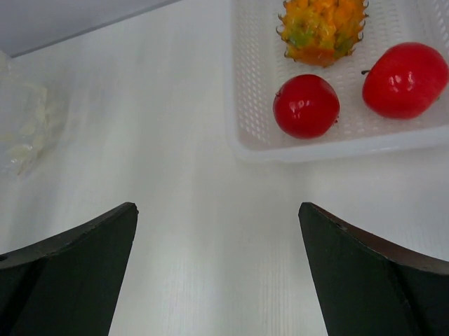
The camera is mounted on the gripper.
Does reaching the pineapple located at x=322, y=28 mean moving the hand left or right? right
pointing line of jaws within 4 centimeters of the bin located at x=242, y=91 nope
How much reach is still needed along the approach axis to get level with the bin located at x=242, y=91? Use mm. 214 millimeters
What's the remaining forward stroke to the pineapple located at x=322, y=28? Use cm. 24 centimeters
